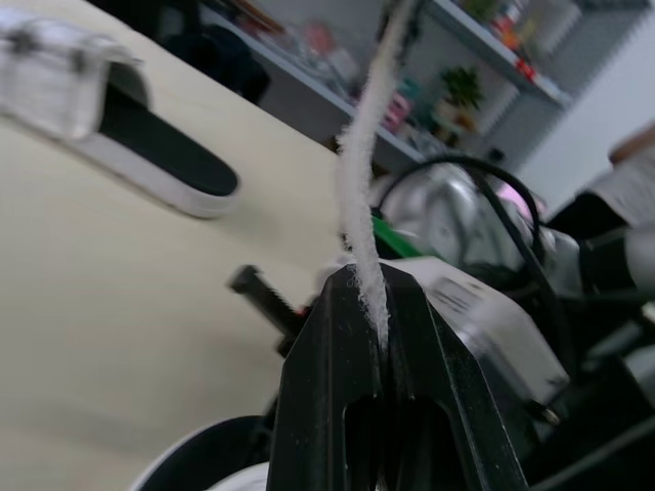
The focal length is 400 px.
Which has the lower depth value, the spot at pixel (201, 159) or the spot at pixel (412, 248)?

the spot at pixel (412, 248)

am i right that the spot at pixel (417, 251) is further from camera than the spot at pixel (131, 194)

nope

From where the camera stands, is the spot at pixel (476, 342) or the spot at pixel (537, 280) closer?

the spot at pixel (476, 342)

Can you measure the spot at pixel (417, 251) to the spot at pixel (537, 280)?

6.4 cm

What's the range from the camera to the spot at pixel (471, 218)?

20.9 cm

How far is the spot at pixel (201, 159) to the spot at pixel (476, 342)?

30.1 cm

